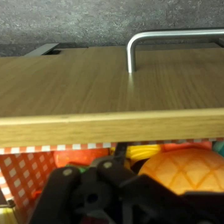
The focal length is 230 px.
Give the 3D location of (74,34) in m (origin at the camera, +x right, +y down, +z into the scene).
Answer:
(-0.141, -0.301, 0.920)

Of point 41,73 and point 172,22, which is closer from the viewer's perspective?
point 41,73

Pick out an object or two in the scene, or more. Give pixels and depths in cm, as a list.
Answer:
- handle (195,32): 16.4 cm

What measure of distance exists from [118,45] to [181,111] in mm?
842

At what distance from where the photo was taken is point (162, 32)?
16.7 cm

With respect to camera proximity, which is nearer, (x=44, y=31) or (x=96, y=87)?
(x=96, y=87)

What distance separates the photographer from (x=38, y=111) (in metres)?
0.134

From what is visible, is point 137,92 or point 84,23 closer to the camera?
point 137,92

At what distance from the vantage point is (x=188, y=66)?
18.5 centimetres

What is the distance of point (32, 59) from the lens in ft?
0.816

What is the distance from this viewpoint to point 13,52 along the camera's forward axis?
0.754 metres

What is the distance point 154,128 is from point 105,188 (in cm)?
3.9

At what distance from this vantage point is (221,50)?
0.223m

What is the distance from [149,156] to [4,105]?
138 millimetres

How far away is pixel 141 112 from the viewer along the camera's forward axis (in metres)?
0.121

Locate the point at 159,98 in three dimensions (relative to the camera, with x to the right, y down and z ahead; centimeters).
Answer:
(2.8, -0.8, 13.4)

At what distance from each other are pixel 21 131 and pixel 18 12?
0.916 meters

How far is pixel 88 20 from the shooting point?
89.0 cm
